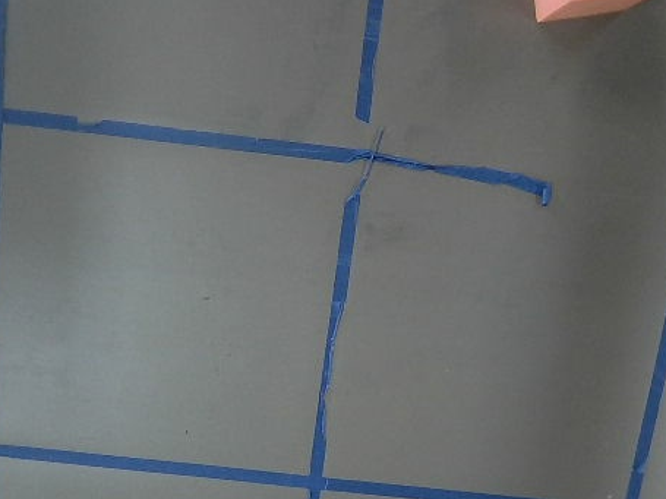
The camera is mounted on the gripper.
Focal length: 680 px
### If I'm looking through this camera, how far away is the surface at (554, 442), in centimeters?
49.6 cm.

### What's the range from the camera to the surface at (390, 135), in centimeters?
The depth is 46.6 cm.

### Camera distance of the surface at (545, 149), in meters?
I'd say 0.471 m.

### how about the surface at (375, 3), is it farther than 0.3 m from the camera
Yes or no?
yes

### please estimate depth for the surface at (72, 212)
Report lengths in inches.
Close to 18.3 in.

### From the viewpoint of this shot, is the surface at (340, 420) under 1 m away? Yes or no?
yes

